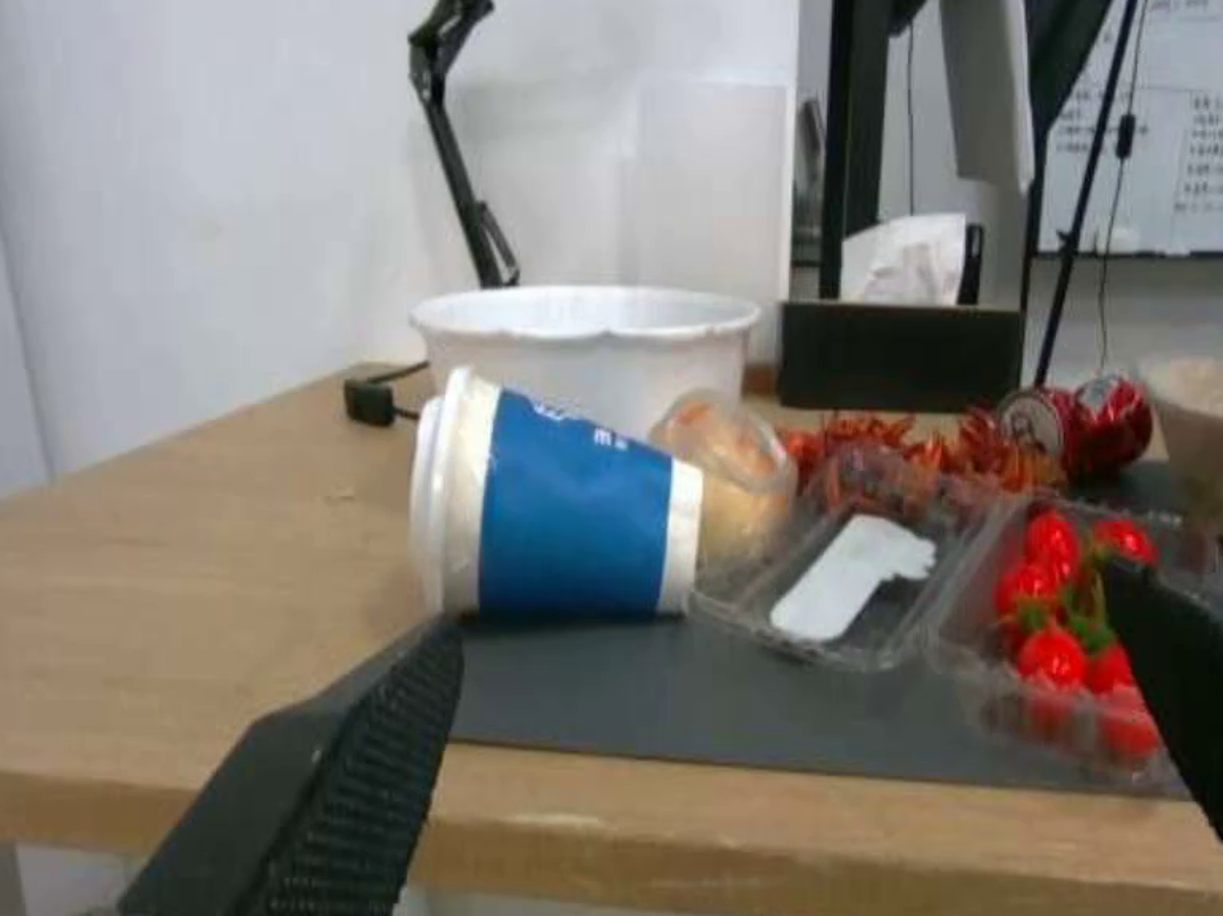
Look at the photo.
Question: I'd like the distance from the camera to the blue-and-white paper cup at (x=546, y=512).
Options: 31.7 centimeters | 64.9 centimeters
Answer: 31.7 centimeters

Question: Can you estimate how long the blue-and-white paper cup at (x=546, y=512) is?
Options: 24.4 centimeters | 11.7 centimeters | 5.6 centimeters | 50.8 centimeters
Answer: 11.7 centimeters

